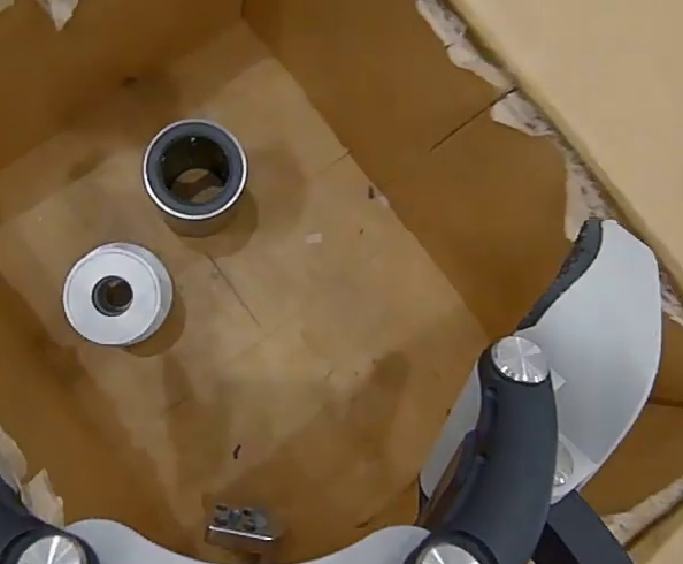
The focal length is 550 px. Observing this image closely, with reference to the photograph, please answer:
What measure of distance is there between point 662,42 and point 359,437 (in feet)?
0.818

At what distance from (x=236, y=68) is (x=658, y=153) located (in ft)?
0.800

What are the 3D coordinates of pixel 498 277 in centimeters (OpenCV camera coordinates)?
(8.3, -0.1, 30.8)

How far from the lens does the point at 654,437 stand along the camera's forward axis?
24.2 cm

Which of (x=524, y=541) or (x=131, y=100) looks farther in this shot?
(x=131, y=100)

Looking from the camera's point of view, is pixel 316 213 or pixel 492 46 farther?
pixel 316 213

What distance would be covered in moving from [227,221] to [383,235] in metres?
0.100

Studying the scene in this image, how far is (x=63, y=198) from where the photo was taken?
0.311 meters

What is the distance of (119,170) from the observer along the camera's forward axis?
1.044 ft

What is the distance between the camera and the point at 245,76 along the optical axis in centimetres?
34.1

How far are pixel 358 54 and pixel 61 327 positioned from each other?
22.2 cm

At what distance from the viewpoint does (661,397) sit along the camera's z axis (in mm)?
256

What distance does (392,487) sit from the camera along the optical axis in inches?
13.39

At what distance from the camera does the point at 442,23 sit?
20.8 cm

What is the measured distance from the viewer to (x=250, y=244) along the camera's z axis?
332 millimetres

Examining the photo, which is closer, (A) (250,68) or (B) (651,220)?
(B) (651,220)

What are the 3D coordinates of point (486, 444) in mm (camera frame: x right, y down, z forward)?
(19, 22, 80)
